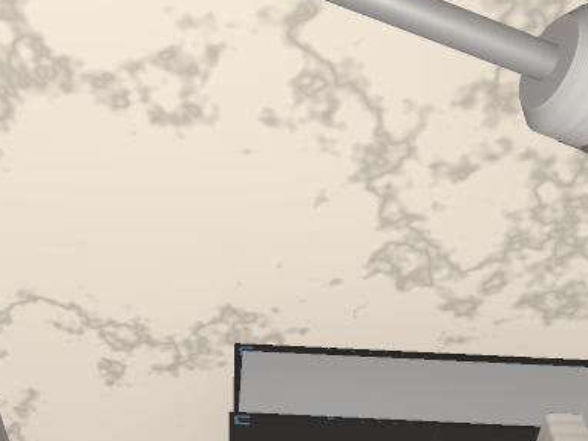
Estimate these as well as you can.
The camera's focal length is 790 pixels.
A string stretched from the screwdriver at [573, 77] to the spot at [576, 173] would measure 4.0 cm.
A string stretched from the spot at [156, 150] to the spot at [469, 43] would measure 6.3 cm.
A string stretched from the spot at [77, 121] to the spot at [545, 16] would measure 8.7 cm.
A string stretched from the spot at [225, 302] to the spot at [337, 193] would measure 3.9 cm.
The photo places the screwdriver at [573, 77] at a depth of 12.3 cm.
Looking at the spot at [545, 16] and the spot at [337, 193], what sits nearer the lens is the spot at [545, 16].
